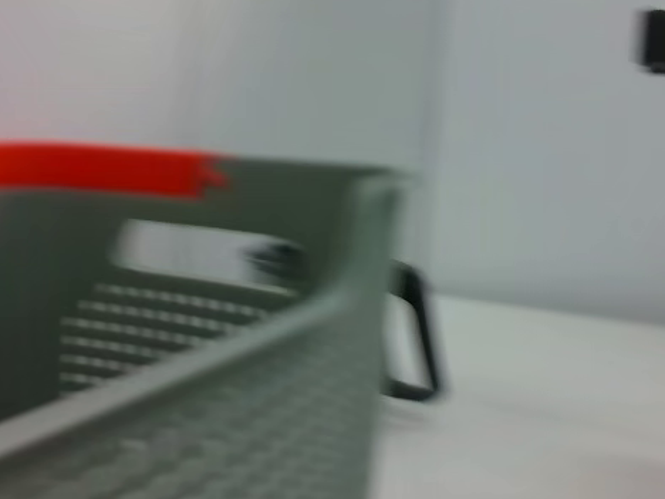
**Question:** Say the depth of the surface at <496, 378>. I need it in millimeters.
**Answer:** 671mm from the camera.

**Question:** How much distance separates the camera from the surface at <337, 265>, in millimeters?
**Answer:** Maybe 284mm.

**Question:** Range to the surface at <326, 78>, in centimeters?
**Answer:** 76.0cm, roughly.

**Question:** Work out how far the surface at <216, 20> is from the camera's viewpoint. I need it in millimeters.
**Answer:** Roughly 622mm from the viewpoint.

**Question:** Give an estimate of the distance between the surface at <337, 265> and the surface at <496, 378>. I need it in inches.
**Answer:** They're about 16.4in apart.

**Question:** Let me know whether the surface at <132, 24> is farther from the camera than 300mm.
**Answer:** yes

